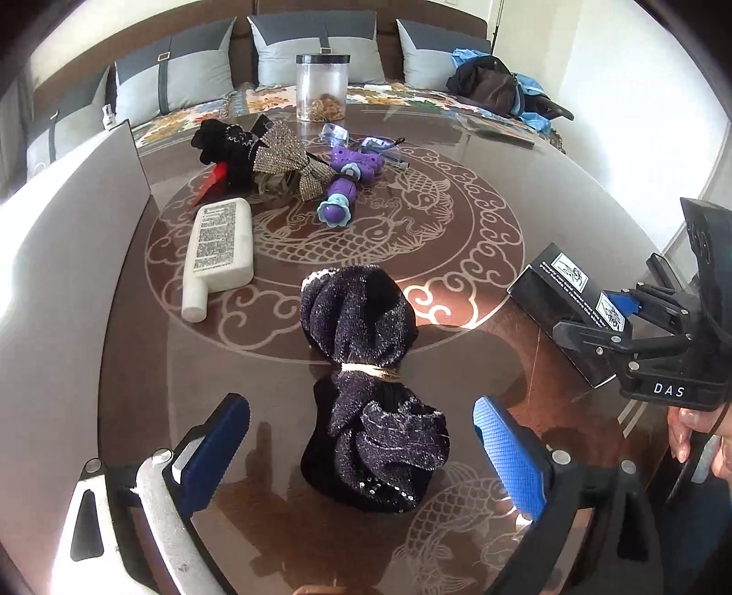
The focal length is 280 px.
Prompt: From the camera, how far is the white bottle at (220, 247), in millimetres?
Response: It's roughly 168 millimetres from the lens.

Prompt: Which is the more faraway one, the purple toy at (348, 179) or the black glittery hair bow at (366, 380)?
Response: The purple toy sits farther back.

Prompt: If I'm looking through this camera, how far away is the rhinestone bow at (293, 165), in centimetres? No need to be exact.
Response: 19 centimetres.

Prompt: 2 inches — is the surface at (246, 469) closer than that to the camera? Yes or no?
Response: no

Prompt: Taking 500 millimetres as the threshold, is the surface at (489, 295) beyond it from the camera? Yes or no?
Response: no

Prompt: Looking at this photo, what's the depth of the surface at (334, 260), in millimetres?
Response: The camera is 189 millimetres from the surface at (334, 260).

